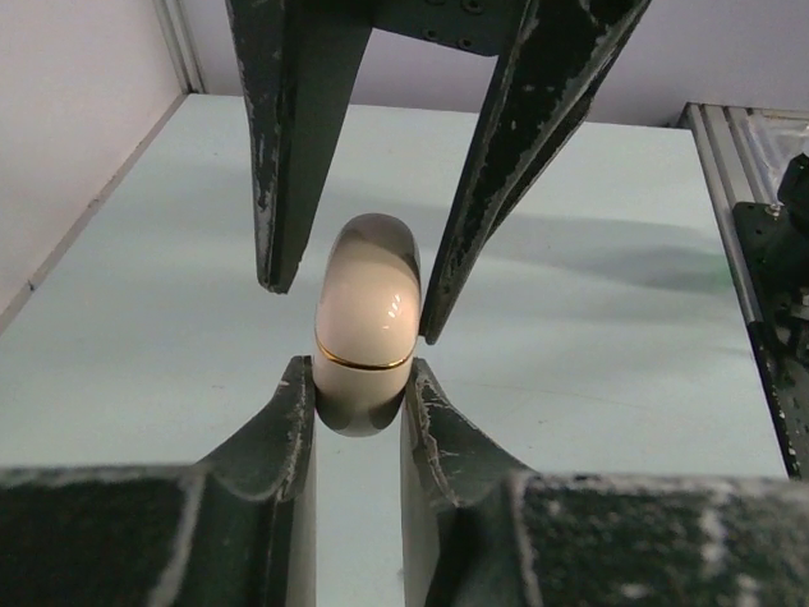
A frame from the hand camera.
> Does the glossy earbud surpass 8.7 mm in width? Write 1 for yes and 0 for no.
1
